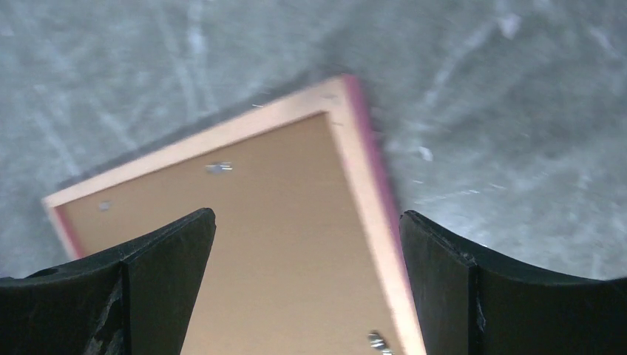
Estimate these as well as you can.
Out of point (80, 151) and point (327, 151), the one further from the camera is point (80, 151).
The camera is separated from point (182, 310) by 11.6 cm.
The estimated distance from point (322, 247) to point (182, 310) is 13.5 cm.
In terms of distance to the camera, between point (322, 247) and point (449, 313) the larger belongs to point (322, 247).
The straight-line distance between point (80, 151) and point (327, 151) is 32.2 cm.
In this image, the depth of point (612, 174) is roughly 15.1 cm.
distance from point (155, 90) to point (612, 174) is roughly 31.9 cm
